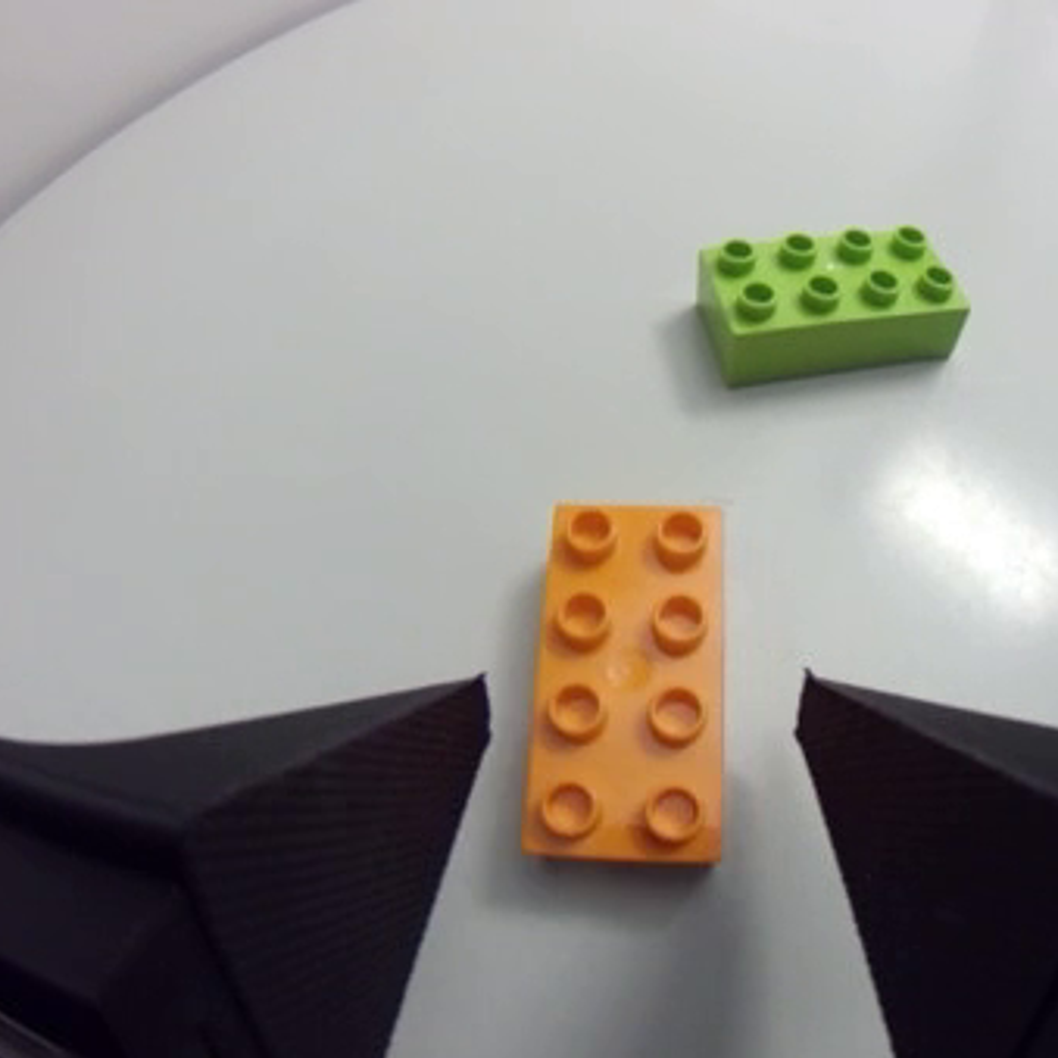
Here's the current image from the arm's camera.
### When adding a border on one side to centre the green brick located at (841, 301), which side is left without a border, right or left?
left

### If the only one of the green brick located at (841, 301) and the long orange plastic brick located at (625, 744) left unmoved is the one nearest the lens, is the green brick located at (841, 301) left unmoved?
no

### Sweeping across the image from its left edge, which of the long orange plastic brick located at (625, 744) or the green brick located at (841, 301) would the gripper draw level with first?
the long orange plastic brick

